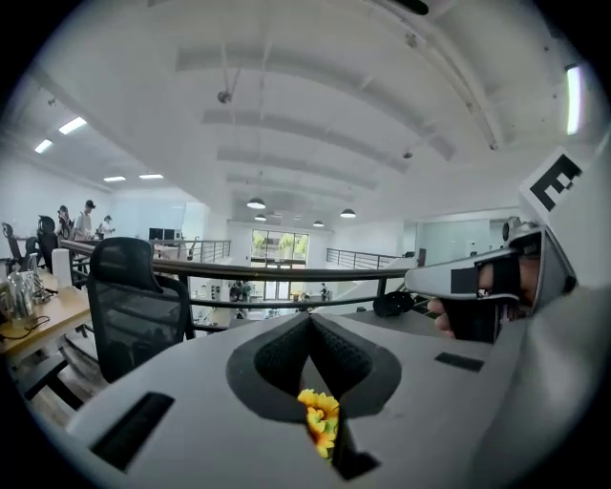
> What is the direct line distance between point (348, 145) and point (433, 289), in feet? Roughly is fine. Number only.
14
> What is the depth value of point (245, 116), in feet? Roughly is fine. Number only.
8
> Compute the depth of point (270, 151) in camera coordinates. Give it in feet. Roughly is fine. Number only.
12
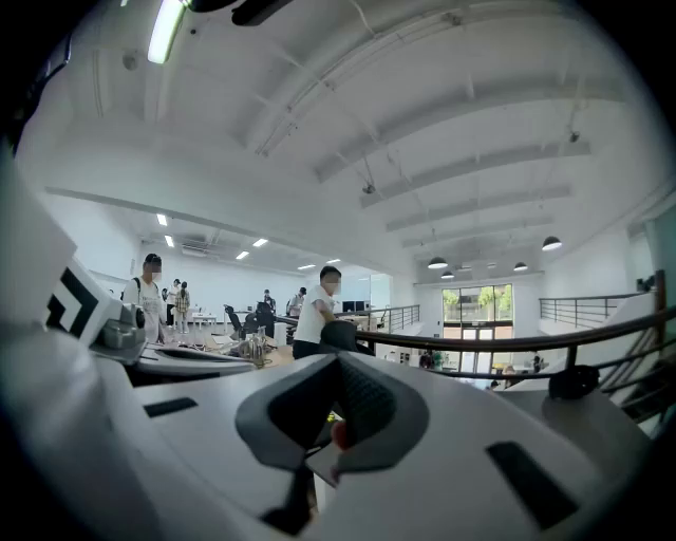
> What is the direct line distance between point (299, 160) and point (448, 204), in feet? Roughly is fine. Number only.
12
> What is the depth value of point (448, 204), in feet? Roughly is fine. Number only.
12
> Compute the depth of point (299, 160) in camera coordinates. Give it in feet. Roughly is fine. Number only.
8
